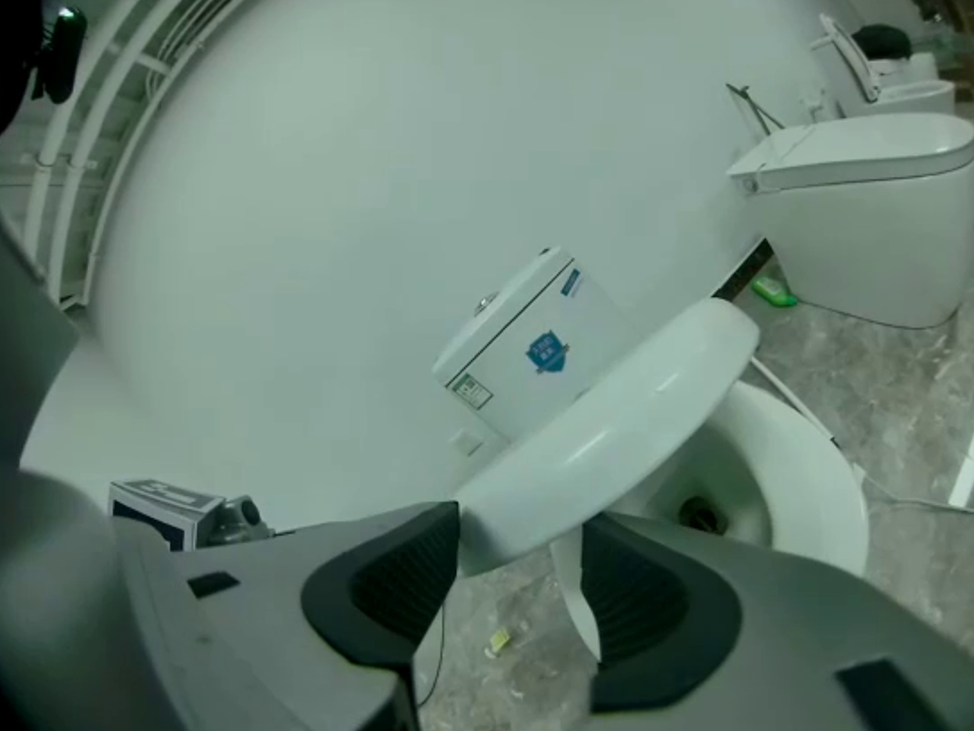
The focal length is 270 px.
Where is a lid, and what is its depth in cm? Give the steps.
Position in the image: (509, 301)
Endpoints: (433, 372), (560, 248)
Size in the image = sqrt((560 - 433)^2 + (372 - 248)^2) = 177 px
True size ≈ 31.3 cm
Distance from the camera = focal length * true size / size in the image = 270 * 31.3 / 177 = 47.7 cm
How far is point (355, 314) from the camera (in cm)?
76.2
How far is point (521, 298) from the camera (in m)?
0.446
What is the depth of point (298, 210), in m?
0.612
